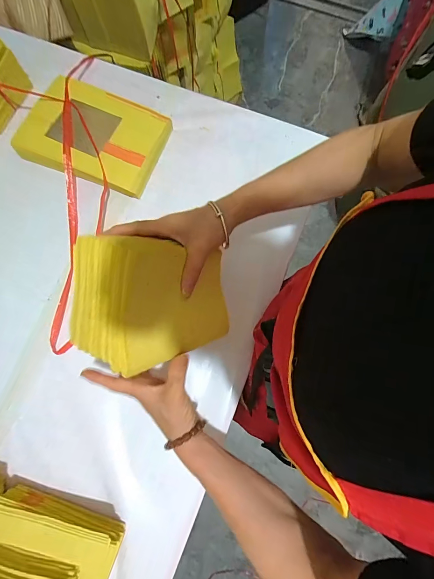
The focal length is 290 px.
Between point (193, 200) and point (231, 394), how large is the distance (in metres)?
0.355

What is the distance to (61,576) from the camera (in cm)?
31.6

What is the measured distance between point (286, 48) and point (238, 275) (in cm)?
201.3

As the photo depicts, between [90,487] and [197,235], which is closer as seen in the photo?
[197,235]

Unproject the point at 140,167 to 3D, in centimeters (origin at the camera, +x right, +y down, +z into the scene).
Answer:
(-12.7, -20.5, 49.2)

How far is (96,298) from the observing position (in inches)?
10.78

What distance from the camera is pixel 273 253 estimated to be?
49.6 centimetres

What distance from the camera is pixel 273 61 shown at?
1790 millimetres

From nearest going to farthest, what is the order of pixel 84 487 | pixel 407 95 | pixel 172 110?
1. pixel 84 487
2. pixel 172 110
3. pixel 407 95

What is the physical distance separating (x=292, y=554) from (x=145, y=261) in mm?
298

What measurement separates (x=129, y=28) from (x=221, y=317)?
76.4 centimetres

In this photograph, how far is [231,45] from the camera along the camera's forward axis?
1.295 m

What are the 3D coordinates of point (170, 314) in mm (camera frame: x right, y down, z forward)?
(-48, 25, 302)

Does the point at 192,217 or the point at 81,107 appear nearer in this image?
the point at 192,217

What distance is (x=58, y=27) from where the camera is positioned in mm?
680

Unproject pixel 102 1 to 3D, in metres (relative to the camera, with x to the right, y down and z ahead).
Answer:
(-0.254, -0.637, 0.650)

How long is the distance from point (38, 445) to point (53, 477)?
0.049m

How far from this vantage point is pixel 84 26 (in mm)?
718

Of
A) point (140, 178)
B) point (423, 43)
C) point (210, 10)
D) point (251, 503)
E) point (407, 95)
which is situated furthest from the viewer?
point (407, 95)

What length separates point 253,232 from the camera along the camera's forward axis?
49.1 centimetres

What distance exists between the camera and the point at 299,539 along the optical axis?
10.85 inches

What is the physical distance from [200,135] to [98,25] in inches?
18.01
